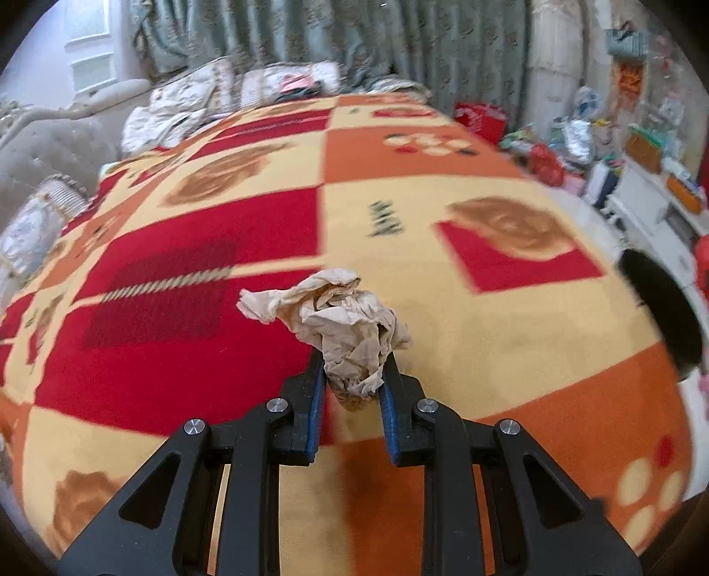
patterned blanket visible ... Y
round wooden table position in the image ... Not in view
